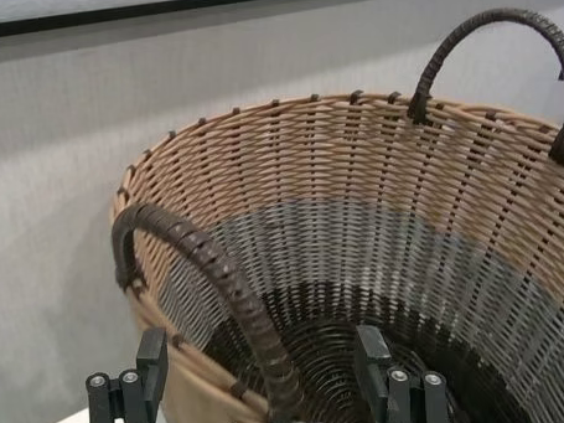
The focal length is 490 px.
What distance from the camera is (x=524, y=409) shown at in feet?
1.502

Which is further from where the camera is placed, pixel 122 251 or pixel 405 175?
pixel 405 175

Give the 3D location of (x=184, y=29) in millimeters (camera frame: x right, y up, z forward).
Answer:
(-107, 200, 519)

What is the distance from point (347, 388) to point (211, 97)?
374mm

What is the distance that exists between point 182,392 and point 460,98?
96.4 centimetres

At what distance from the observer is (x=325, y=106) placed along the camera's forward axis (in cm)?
49.7

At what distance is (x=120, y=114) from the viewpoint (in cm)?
50.9

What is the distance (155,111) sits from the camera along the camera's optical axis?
0.538 meters

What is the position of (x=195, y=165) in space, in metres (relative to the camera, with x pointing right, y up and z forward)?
(-0.087, 0.046, 0.477)

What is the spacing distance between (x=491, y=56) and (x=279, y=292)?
2.530ft

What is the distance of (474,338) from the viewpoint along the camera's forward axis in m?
0.510

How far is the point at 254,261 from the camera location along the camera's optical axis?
1.864 ft

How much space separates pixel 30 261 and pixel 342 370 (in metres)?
0.371

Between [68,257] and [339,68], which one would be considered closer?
[68,257]

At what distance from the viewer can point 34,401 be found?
59.5cm

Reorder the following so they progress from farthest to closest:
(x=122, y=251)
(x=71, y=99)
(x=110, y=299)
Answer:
1. (x=110, y=299)
2. (x=71, y=99)
3. (x=122, y=251)

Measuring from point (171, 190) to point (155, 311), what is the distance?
0.216 m

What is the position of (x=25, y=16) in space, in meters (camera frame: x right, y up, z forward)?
(-0.216, 0.164, 0.383)

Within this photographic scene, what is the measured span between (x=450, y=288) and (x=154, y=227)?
0.399 m

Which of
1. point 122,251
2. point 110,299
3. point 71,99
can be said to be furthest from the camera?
point 110,299

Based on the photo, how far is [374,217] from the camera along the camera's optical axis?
547mm

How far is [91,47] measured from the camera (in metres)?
0.455
